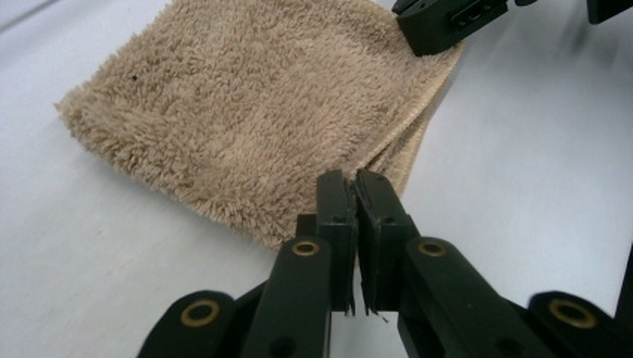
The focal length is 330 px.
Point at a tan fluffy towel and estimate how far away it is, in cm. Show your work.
Location: (262, 93)
Endpoints: (134, 35), (409, 167)
Size in the image = √((409 − 134)² + (167 − 35)²) = 305 px
True size ≈ 11.6 cm
Distance = focal length × true size / size in the image = 330 × 11.6 / 305 = 12.6 cm
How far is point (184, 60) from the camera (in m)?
0.121
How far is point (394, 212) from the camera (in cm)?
7.5
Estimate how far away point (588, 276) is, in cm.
13.8
